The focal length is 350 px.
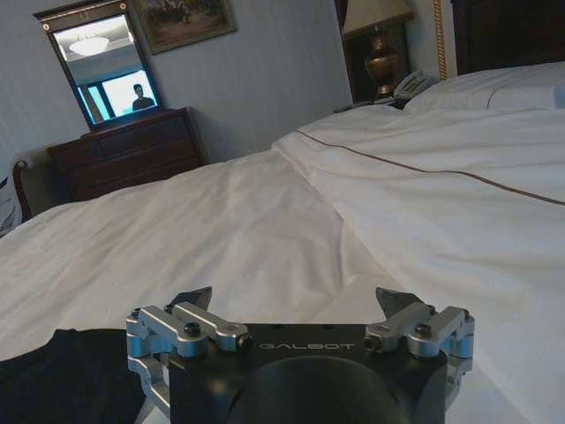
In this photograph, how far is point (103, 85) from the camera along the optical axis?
306.7cm

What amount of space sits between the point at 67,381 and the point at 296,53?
11.033 ft

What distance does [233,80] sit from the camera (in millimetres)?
3259

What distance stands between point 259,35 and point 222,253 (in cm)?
306.4

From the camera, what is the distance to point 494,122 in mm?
568

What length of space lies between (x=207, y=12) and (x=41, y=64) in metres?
1.502

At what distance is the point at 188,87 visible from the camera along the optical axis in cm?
321.3

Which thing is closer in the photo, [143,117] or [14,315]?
[14,315]

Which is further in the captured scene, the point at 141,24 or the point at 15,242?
the point at 141,24

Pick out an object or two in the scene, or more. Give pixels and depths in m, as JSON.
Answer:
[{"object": "T-shirt", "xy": [62, 370], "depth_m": 0.433}]

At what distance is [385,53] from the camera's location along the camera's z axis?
210.4 centimetres

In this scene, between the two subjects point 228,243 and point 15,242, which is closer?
point 228,243

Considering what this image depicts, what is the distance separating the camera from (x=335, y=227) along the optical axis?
0.658m

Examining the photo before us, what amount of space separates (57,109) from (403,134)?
11.033 ft

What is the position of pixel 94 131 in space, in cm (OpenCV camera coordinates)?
(-166.0, -75.5, 310.6)

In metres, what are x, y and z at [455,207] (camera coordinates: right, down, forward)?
(0.209, -0.009, 0.406)

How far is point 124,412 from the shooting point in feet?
1.148

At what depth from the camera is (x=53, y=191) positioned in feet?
9.584
